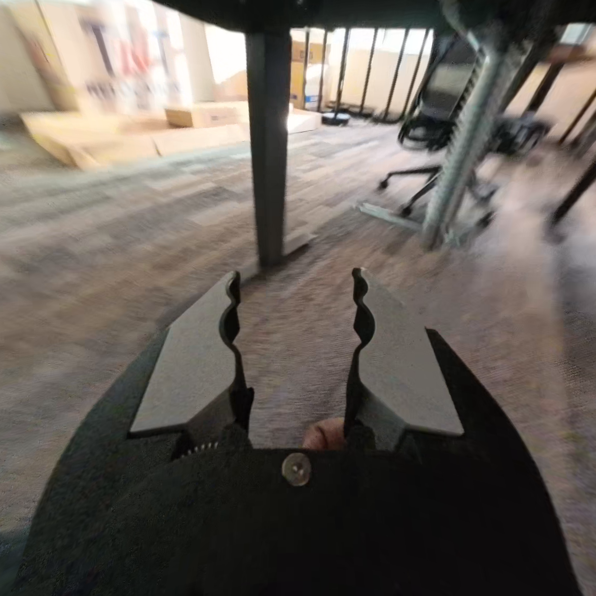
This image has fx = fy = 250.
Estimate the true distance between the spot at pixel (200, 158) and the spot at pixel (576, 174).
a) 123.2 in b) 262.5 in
a
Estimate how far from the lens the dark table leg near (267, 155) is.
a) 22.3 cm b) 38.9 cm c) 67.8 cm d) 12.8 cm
c
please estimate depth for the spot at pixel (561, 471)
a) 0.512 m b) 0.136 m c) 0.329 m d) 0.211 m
a
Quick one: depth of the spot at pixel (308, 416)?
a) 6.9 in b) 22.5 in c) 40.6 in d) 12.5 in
b
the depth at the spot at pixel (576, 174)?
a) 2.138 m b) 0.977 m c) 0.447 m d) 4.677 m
a
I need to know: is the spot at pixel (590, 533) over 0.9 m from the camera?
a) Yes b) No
b
